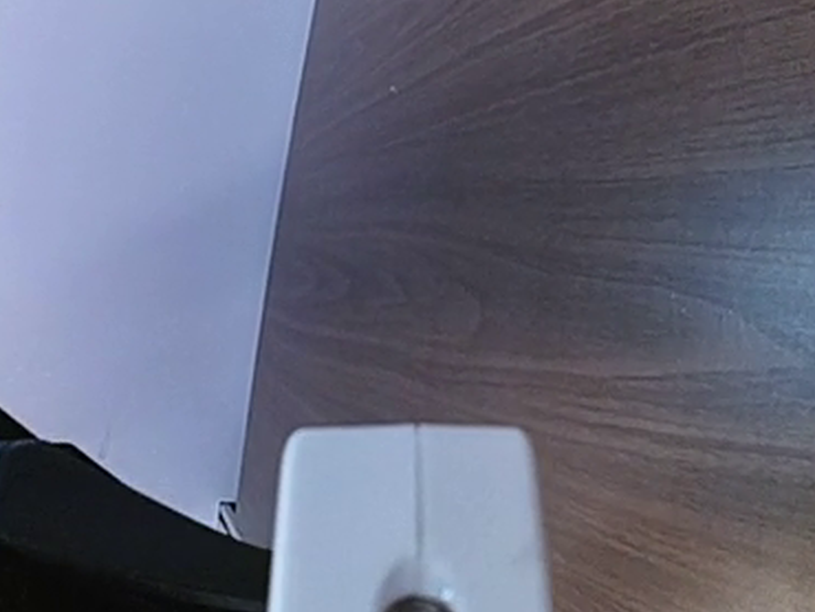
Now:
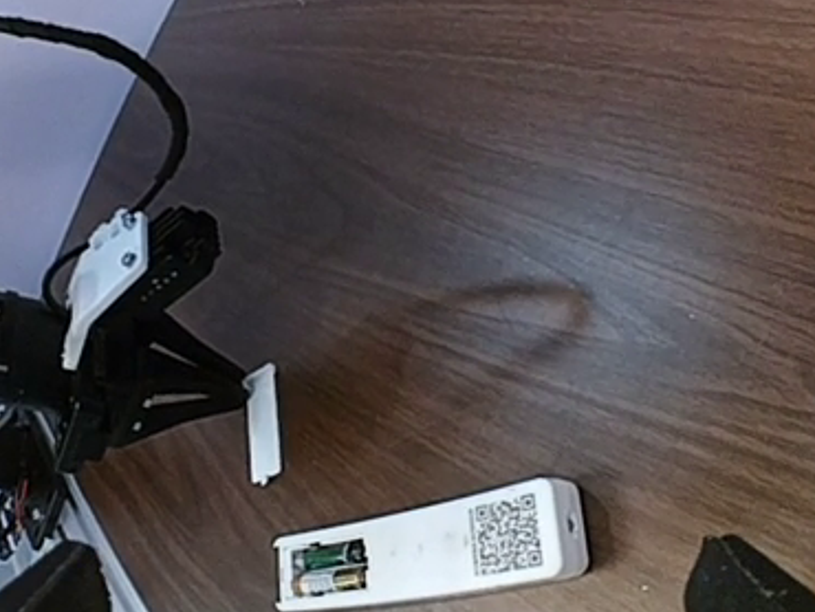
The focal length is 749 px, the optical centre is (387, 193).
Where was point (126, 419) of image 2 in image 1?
moved
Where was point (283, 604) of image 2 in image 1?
out of view
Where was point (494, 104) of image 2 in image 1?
[595, 127]
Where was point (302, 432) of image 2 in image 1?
hidden
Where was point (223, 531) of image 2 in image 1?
out of view
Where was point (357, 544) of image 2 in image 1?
out of view
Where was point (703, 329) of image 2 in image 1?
out of view
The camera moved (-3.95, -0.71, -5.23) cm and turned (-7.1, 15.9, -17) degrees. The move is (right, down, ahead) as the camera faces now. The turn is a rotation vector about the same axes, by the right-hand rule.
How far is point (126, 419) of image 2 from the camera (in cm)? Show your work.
Same point in image 1: it moved, so can't triangulate
Estimated depth ≈ 34.2 cm
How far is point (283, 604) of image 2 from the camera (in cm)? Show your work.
Same point in image 1: out of view, so can't triangulate
Estimated depth ≈ 29.5 cm
